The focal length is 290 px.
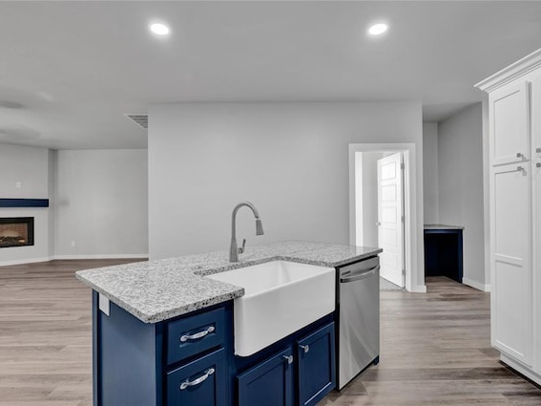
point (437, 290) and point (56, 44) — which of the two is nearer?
point (56, 44)

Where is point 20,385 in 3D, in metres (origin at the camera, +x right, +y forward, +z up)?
(-1.78, 2.04, -1.29)

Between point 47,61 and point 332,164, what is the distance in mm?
3416

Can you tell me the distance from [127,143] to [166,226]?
11.5 feet

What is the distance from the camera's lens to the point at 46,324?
10.1ft

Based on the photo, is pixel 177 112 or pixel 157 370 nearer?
pixel 157 370

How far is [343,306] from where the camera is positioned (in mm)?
1895

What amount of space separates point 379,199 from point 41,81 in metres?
4.84

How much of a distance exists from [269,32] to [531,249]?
8.03ft

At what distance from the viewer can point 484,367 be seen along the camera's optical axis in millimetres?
2269

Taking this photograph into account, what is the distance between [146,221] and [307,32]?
6.05 m

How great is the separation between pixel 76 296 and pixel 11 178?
4.24m

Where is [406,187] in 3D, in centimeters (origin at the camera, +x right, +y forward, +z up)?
(187, 409, 21)

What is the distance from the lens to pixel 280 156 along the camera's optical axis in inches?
162

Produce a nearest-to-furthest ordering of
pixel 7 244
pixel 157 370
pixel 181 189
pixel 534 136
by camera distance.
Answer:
pixel 157 370 → pixel 534 136 → pixel 181 189 → pixel 7 244

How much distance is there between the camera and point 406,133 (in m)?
4.12

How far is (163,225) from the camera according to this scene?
4.05 meters

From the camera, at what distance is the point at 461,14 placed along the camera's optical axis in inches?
88.8

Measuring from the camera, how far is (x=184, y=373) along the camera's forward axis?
1072 mm

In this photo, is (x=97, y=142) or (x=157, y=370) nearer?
(x=157, y=370)

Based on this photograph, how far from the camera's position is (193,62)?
290 centimetres

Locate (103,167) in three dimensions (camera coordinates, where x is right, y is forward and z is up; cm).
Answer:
(-410, 711, 87)

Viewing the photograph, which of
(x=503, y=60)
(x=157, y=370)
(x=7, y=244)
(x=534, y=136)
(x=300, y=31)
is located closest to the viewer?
(x=157, y=370)
